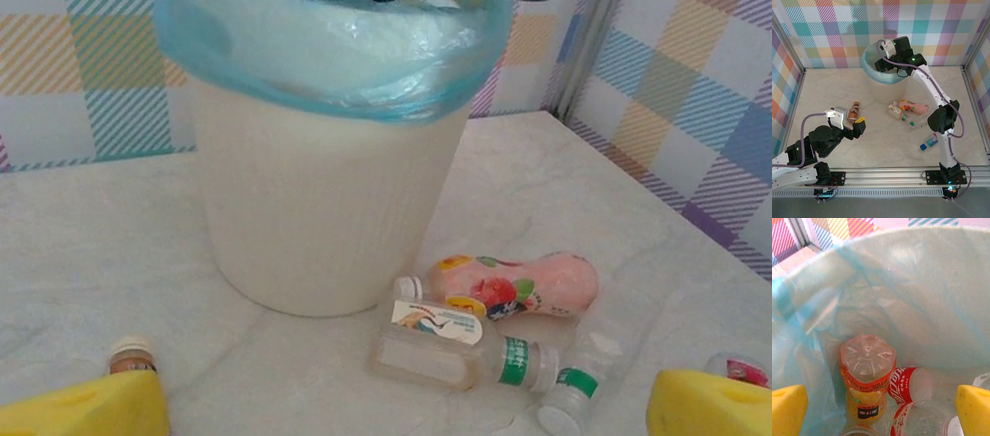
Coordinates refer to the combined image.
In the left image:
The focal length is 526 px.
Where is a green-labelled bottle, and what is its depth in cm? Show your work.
Location: (584, 385)
Edge pixels: (569, 349), (623, 377)
Size in pixels = √((623 - 569)² + (377 - 349)²) = 61 px
True size ≈ 5.2 cm
Distance = focal length × true size / size in pixels = 526 × 5.2 / 61 = 44.8 cm
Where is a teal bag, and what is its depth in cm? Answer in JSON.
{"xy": [318, 64], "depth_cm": 31.5}
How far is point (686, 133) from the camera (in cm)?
81.2
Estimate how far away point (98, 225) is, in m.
0.539
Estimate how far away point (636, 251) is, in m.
0.671
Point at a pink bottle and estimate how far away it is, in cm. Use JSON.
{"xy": [538, 285], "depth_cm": 50.3}
